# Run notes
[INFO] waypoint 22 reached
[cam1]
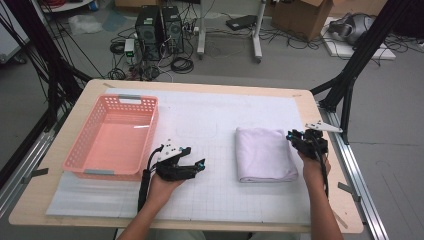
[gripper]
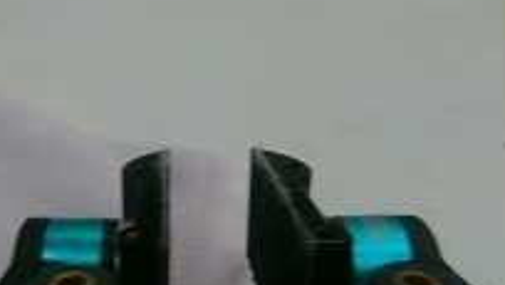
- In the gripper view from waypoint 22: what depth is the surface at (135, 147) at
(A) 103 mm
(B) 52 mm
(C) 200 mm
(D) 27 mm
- C
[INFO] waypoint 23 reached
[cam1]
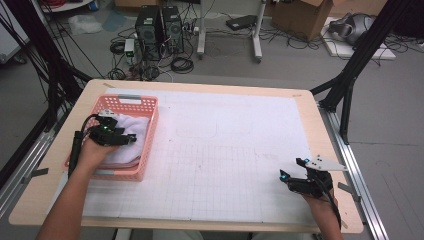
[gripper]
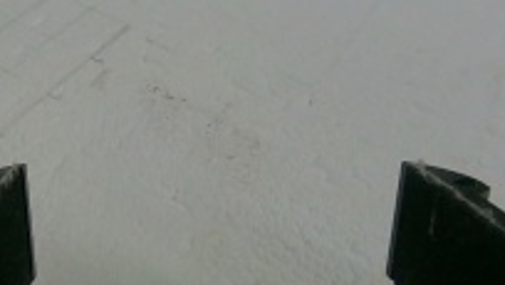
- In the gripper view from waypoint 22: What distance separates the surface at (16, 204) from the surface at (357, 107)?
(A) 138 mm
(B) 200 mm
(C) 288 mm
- A
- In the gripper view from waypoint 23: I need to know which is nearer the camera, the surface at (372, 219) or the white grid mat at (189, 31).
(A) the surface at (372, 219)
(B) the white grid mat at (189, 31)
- A
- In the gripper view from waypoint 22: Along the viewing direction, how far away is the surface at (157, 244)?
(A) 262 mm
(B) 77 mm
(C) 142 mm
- B
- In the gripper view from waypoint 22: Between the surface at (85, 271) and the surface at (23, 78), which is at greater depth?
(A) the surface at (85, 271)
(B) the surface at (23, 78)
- B
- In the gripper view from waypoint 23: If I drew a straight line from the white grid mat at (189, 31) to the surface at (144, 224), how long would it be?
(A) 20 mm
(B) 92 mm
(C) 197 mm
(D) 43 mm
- B
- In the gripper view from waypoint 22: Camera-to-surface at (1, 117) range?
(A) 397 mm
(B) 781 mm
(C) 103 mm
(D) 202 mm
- D
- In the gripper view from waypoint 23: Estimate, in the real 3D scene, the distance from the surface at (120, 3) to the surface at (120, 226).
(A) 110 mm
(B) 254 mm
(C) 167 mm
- A
